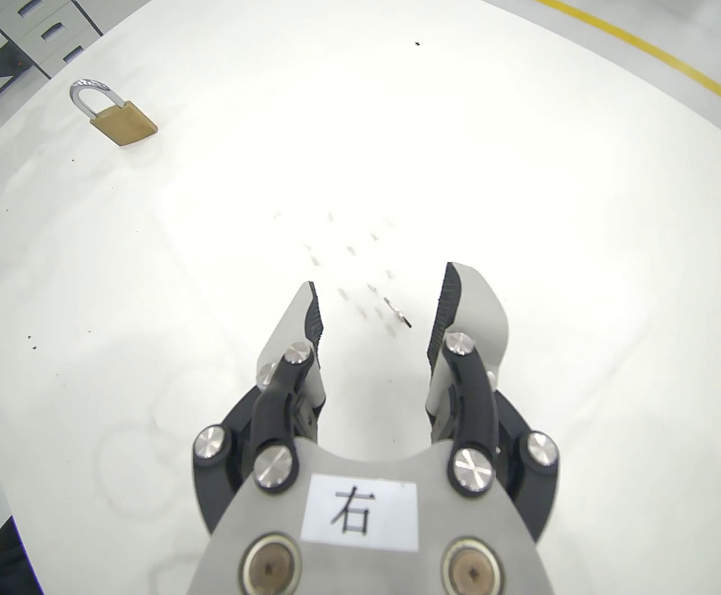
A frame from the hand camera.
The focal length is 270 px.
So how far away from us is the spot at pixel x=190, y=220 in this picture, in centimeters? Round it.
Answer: Somewhere near 20 cm.
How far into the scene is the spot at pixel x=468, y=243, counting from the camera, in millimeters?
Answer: Somewhere near 156 mm.
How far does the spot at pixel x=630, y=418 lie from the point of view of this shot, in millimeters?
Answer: Somewhere near 117 mm.
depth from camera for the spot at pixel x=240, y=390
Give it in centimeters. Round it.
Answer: Looks like 15 cm.
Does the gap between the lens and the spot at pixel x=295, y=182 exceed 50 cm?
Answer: No.
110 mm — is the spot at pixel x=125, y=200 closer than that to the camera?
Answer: No.
